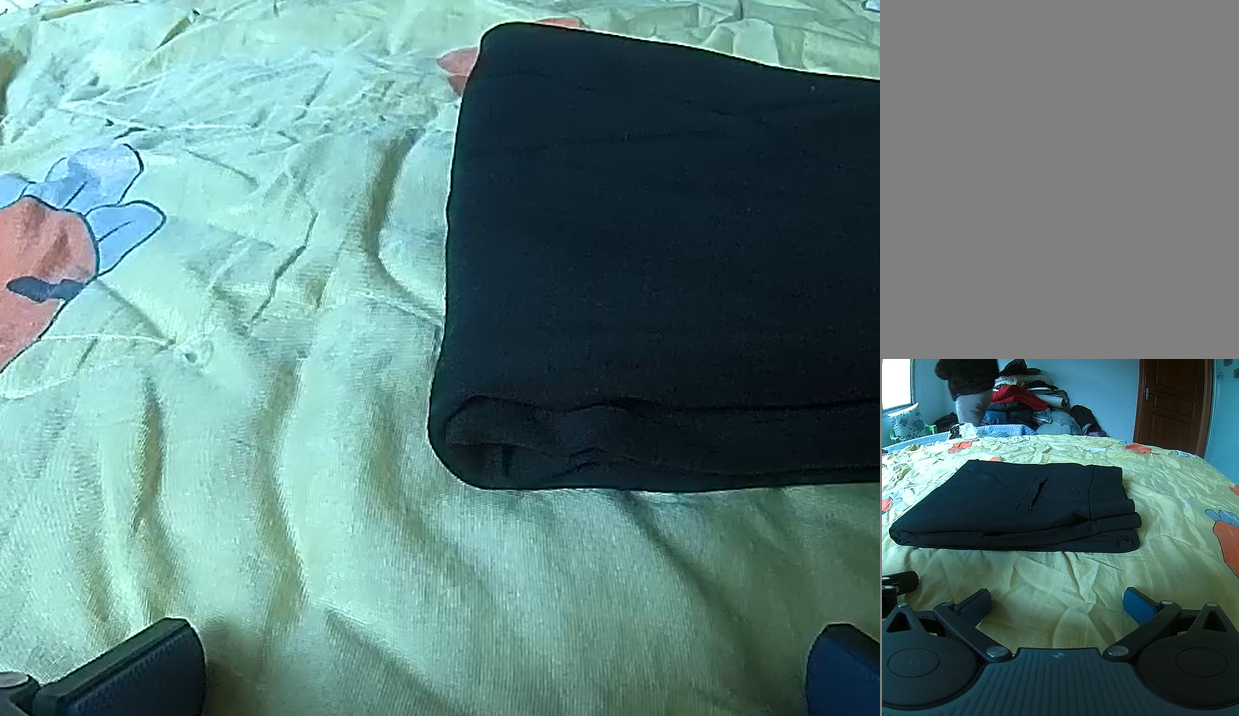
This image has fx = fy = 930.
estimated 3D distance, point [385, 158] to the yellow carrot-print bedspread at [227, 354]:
10 centimeters.
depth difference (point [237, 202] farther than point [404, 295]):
4 centimeters.
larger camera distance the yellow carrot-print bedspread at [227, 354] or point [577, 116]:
Point [577, 116].
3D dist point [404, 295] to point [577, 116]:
9 centimeters.
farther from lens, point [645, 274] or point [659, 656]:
Point [645, 274].
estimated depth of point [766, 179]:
23 centimeters.
